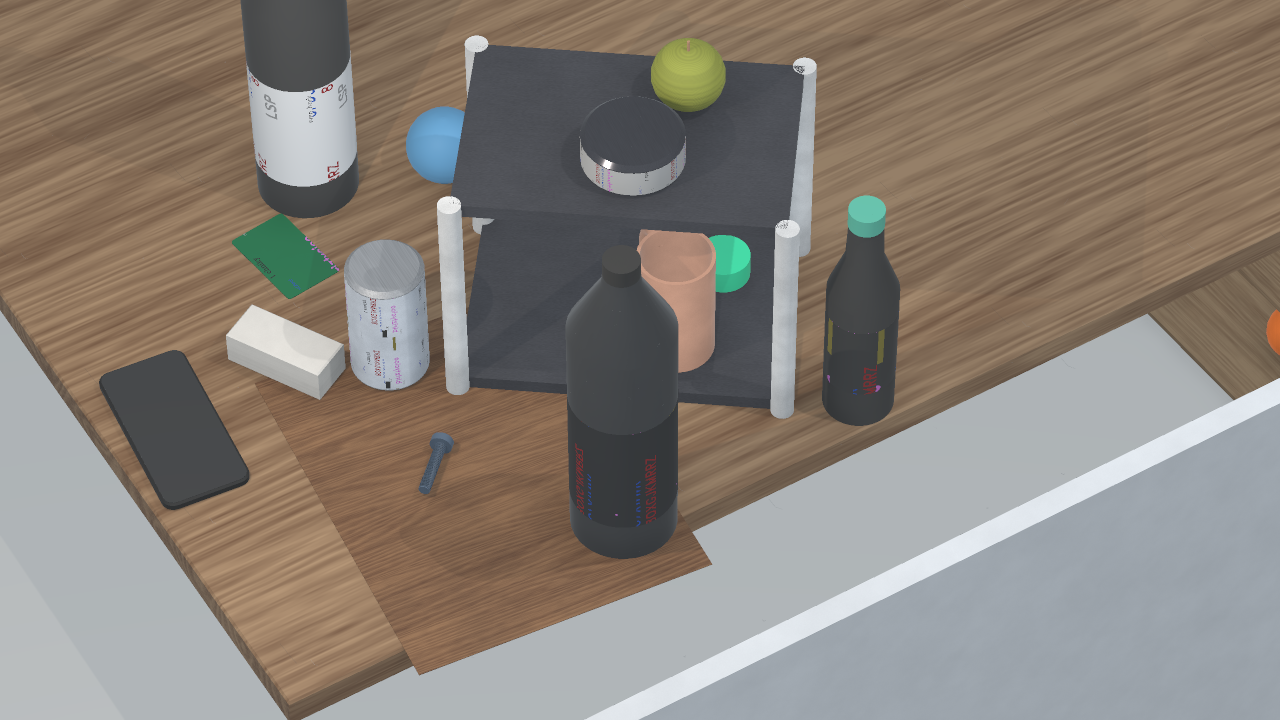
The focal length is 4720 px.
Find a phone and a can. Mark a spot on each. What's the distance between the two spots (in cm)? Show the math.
Phone: pixel (174, 429), depth ≈ 389.5 cm
Can: pixel (632, 146), depth ≈ 376.1 cm
Difference in the image plane ≈ 44.2 cm
Depth difference = 389.5 - 376.1 = 13.4 cm
Total distance = √(difference in the image plane² + depth difference²) = √(44.2² + 13.4²) = 46.2 cm
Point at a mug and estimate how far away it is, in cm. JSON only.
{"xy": [684, 287], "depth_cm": 384.8}
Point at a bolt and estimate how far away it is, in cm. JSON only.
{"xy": [439, 449], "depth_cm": 387.1}
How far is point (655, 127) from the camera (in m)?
3.775
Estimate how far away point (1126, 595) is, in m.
3.561
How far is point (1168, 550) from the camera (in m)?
3.550
